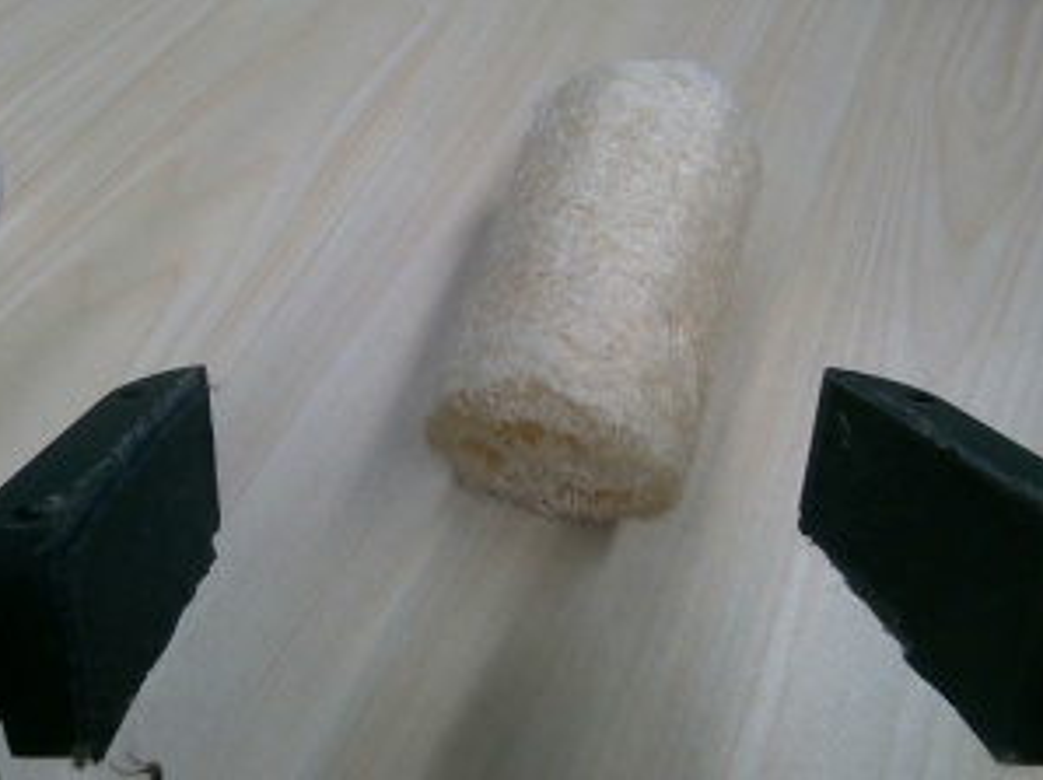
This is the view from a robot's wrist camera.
Measured side to side, is the tan loofah roll located at (603, 292) larger than 0.073 m? Yes or no?
no
Which one is farther, camera-wise: the tan loofah roll located at (603, 292) or the pale wooden table located at (229, 166)?
Looking at the tan loofah roll located at (603, 292) and the pale wooden table located at (229, 166), the one further back is the pale wooden table.
How much is the distance from the pale wooden table located at (229, 166) to the tan loofah roll located at (603, 292)?
In the real scene, the pale wooden table located at (229, 166) and the tan loofah roll located at (603, 292) are separated by 0.122 m, point to point.
I need the length of the tan loofah roll located at (603, 292).
The real-world length of the tan loofah roll located at (603, 292) comes to approximately 0.090 m.
